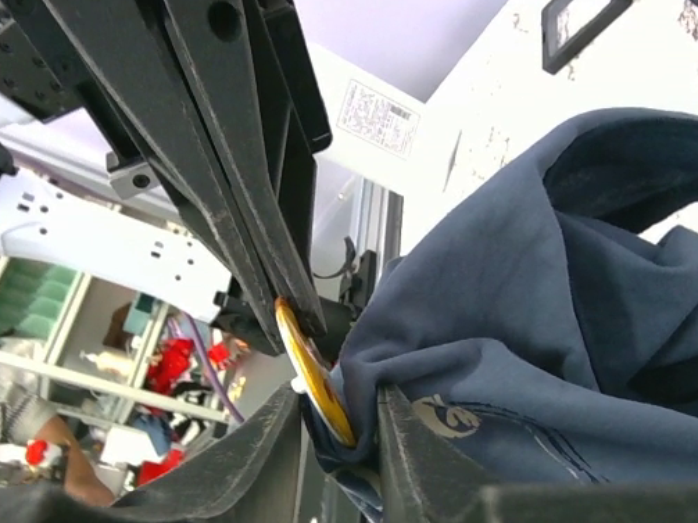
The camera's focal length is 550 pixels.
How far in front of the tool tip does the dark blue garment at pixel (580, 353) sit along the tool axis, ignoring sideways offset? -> 1.5 centimeters
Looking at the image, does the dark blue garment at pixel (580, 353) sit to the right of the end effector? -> Yes
